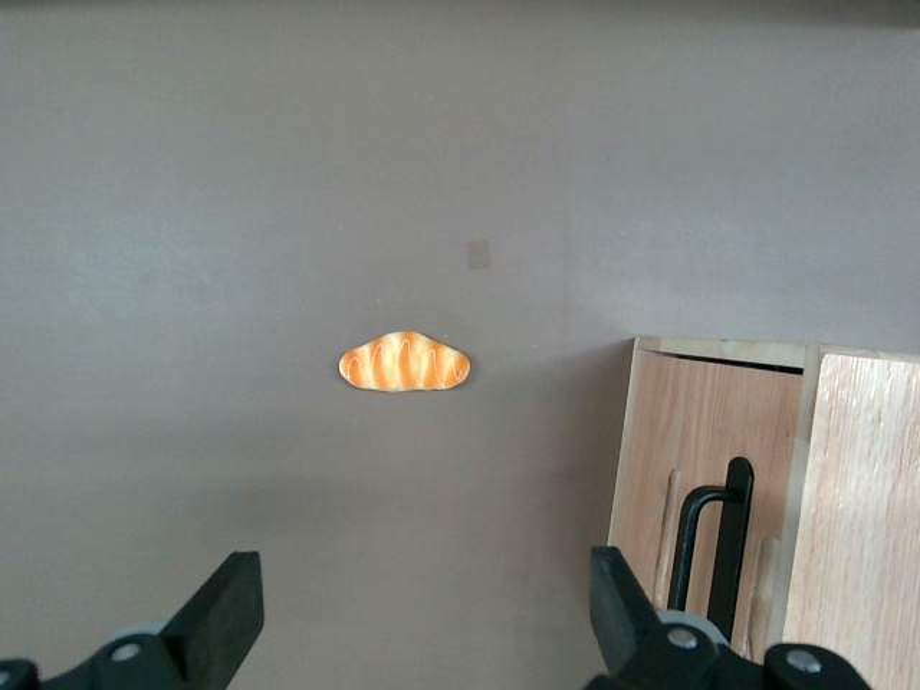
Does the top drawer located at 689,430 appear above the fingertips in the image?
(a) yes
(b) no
a
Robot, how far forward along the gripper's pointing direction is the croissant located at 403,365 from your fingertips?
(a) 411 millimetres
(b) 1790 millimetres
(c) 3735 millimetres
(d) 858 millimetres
a
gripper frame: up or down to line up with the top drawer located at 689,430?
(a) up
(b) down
b
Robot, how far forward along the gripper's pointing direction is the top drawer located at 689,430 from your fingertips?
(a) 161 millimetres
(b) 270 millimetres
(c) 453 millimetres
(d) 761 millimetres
b
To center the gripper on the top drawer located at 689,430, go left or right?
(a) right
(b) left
a
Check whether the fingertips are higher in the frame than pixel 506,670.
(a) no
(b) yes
b
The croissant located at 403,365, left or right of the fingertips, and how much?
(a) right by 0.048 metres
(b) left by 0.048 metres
b
